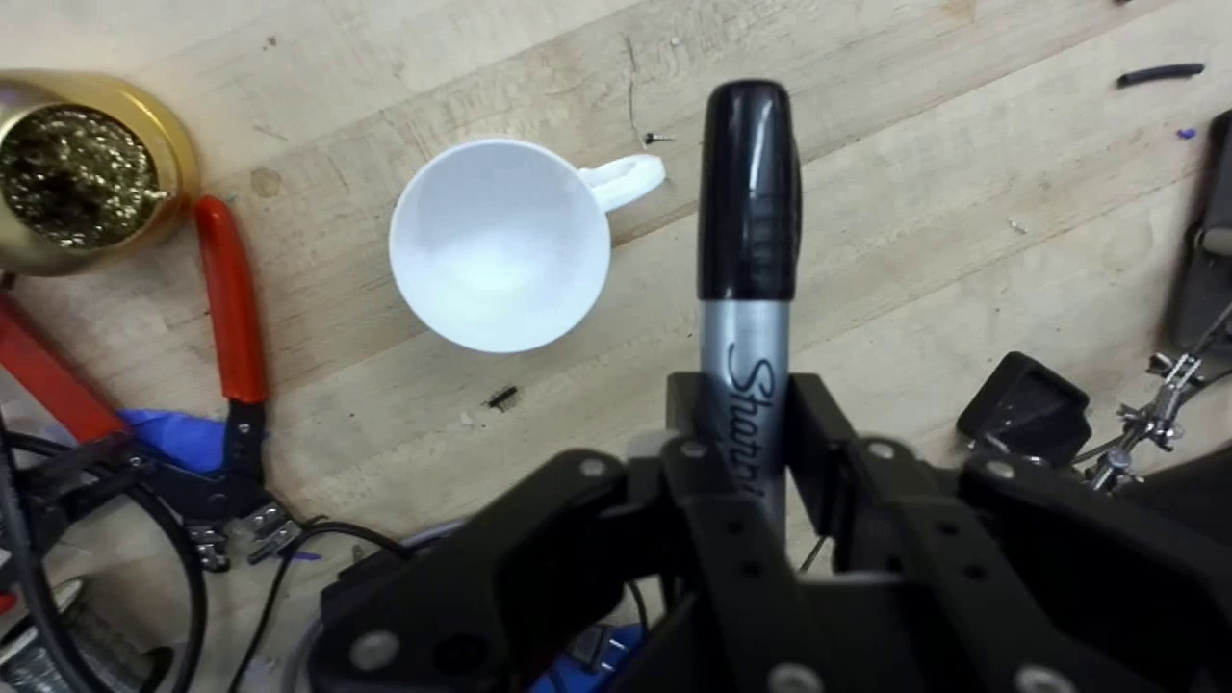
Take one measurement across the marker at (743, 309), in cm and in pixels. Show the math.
Real size ≈ 2.0 cm
Edges: (702, 309), (789, 311)
Size in the image = √((789 - 702)² + (311 - 309)²) = 87 px
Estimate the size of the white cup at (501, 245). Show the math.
Real size ≈ 7.2 cm
Edges: (390, 233), (609, 257)
Size in the image = √((609 - 390)² + (257 - 233)²) = 220 px
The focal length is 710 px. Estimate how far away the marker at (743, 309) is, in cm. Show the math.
Distance = focal length · real size / size in the image = 710 · 2.0 / 87 = 16.3 cm
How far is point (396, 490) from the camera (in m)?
0.352
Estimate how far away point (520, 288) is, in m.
0.302
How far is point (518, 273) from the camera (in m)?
0.305
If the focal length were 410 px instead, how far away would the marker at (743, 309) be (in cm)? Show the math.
Distance = focal length · real size / size in the image = 410 · 2.0 / 87 = 9.4 cm
